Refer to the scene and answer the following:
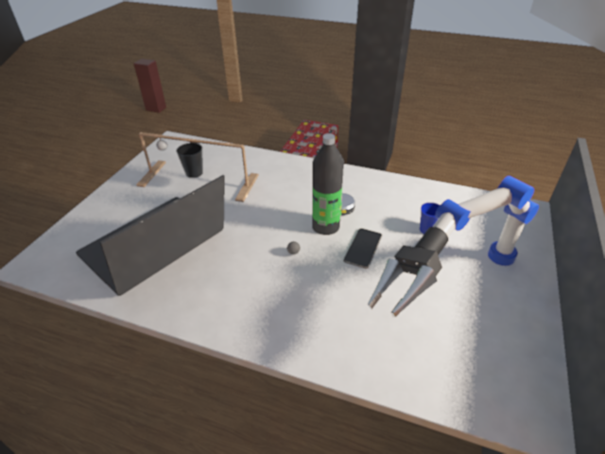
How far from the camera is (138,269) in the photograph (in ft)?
3.696

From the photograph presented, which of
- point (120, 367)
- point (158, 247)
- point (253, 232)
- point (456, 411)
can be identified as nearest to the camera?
point (456, 411)

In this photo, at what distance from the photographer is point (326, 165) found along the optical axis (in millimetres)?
1155

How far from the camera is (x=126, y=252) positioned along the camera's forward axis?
1.047m

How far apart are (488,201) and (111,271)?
908 millimetres

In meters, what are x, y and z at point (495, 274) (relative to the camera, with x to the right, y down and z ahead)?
(0.527, 0.130, 1.186)

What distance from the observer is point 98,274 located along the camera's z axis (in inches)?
46.60

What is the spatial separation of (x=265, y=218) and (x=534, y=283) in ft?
2.590

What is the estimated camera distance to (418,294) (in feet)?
2.914

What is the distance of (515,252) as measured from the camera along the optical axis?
1.201 m

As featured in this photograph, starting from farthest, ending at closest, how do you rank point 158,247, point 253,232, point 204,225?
point 253,232 → point 204,225 → point 158,247

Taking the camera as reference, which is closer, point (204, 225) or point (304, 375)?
point (304, 375)

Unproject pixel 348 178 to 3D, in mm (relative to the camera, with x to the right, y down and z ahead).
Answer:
(162, -172, 1537)

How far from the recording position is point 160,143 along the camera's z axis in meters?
1.448

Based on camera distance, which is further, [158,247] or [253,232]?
[253,232]

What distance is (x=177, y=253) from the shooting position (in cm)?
121.7

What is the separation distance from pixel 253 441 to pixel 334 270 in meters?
0.810

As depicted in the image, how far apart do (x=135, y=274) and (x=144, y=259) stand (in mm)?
50

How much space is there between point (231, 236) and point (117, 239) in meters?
0.377

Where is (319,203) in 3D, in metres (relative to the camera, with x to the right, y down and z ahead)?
(0.050, -0.066, 1.239)

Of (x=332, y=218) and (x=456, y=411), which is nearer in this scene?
(x=456, y=411)

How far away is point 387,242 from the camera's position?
4.219ft

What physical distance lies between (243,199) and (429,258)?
28.07 inches
